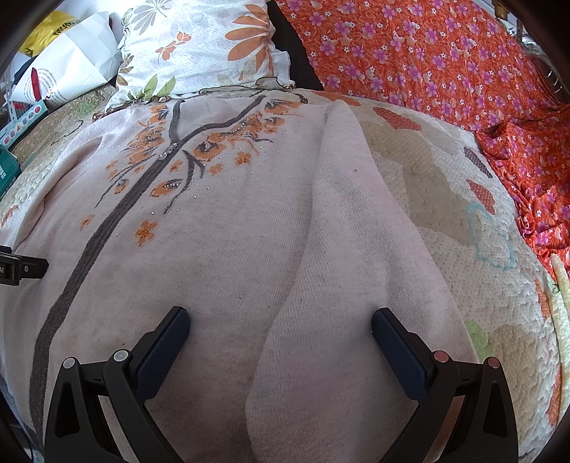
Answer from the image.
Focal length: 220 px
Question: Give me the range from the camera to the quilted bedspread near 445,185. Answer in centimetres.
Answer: 19.3 cm.

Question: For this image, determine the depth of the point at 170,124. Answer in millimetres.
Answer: 242 mm.

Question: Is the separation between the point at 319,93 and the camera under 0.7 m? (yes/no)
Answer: Yes.

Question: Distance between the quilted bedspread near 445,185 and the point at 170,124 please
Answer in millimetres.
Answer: 361 mm.

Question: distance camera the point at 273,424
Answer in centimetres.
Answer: 6.8 cm.

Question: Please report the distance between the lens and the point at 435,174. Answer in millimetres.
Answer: 201 mm.

